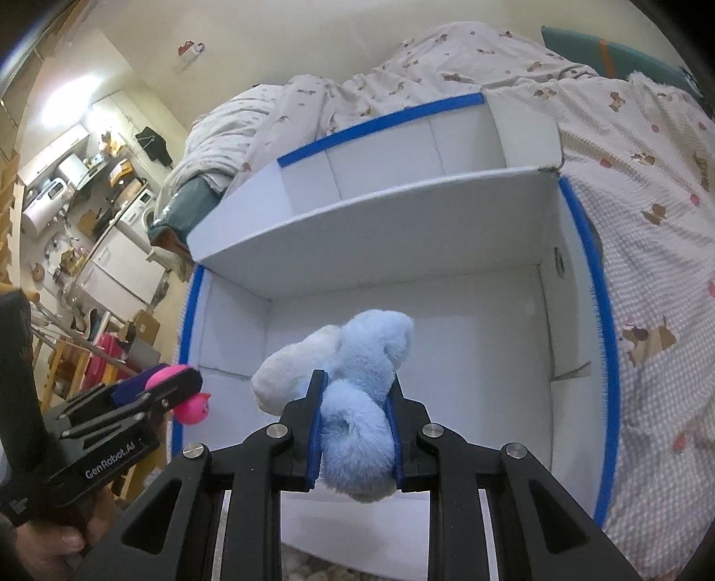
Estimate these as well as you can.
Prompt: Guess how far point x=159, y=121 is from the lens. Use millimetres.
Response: Around 2114 mm

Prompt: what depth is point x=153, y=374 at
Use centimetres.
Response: Around 16.6 cm

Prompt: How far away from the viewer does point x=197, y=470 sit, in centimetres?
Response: Around 5.6 cm

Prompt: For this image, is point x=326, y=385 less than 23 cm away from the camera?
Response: Yes

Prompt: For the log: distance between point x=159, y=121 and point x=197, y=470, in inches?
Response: Around 154.1 in

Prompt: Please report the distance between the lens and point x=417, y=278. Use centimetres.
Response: Around 27.3 cm

